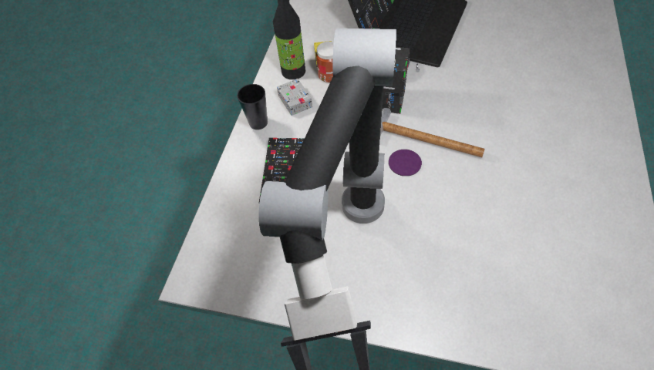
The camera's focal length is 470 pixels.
camera-to-hammer at column 428, row 136 distance (feet): 4
est. distance the coaster at column 405, row 163 to the laptop at column 413, row 24 (feet): 2
the coaster at column 405, row 163 vs the laptop at column 413, row 24 farther: laptop
real distance the surface at column 191, row 205 to the hammer at column 428, row 136 (feet): 4
spatial distance the cup at column 254, row 109 to the surface at column 488, row 109 (feet): 2
depth margin the surface at column 441, row 17 over the cup at column 254, row 109 (feet): 1
range to the surface at column 191, row 205 (feet): 7
line length the surface at column 587, row 287 to the surface at column 287, row 68 (feet): 3
